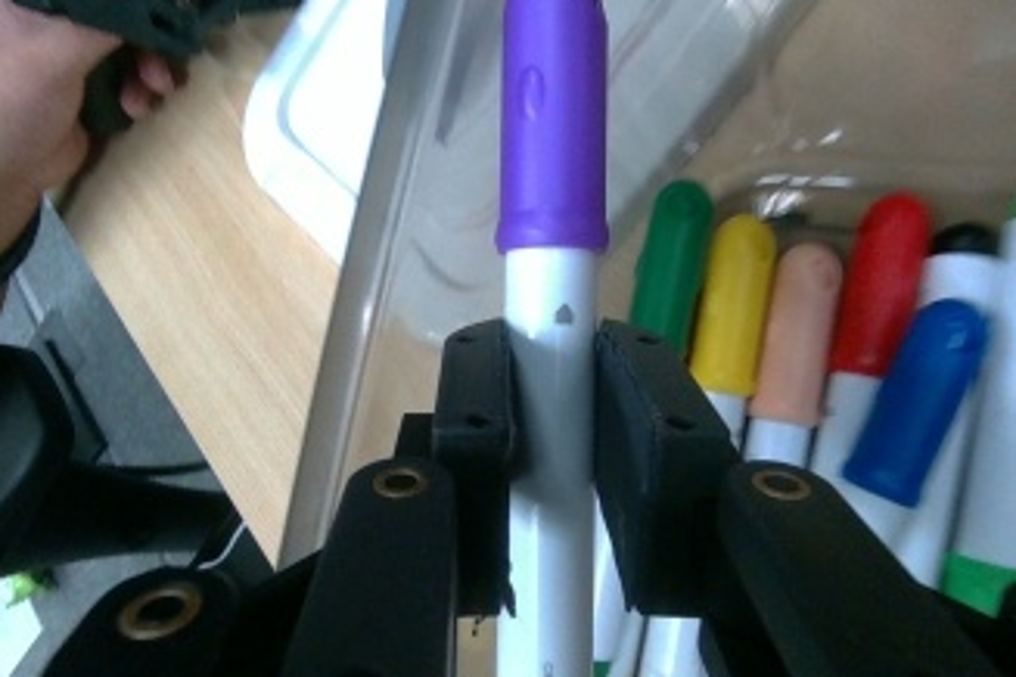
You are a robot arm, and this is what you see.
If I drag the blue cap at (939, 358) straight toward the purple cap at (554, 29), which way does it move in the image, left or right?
left
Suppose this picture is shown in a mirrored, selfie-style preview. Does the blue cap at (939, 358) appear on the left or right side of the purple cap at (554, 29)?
left
